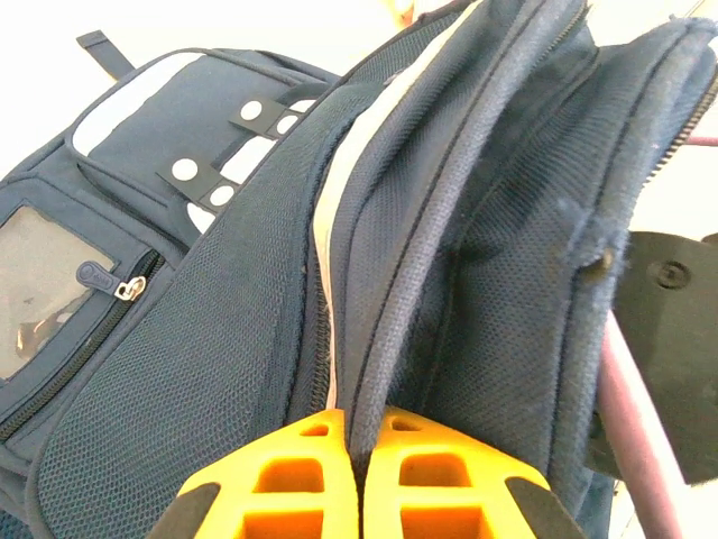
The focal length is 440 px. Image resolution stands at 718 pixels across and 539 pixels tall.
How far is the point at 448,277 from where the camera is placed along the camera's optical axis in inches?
3.56

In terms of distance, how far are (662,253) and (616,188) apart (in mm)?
39

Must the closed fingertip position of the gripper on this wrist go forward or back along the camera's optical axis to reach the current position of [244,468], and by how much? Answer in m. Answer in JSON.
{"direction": "back", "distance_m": 0.027}

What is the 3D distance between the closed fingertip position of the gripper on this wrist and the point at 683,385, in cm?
7.1

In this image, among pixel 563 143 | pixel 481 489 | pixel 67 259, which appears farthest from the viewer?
pixel 67 259

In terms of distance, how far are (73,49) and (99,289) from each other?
27.8 centimetres

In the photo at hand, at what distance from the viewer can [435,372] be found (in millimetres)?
90

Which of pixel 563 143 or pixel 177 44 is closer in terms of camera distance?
pixel 563 143

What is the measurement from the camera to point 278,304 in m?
0.128

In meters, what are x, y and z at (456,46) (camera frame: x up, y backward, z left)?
(0.047, -0.093, -0.022)

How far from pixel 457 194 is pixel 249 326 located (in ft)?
0.267

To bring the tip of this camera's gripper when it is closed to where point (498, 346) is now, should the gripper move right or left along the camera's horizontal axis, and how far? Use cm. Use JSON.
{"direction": "right", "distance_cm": 2.5}

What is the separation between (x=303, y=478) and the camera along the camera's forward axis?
0.237ft

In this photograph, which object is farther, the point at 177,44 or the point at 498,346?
the point at 177,44

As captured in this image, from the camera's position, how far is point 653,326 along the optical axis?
99mm

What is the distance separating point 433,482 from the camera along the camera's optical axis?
73mm

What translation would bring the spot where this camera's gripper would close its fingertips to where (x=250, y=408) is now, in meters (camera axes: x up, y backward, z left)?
(-0.005, -0.028, 0.030)

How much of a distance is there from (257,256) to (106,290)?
17.1 centimetres

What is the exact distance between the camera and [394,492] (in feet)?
0.197

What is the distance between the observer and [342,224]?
0.097 metres

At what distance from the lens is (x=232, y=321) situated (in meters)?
0.136

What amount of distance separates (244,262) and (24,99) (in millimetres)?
364

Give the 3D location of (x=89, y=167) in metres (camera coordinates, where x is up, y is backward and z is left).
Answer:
(0.067, -0.293, 0.180)

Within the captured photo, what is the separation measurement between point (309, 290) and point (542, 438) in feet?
0.233

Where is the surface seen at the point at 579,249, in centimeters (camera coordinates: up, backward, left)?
(0.3, -7.4, -3.9)

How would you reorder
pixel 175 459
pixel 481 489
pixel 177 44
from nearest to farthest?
pixel 481 489 < pixel 175 459 < pixel 177 44
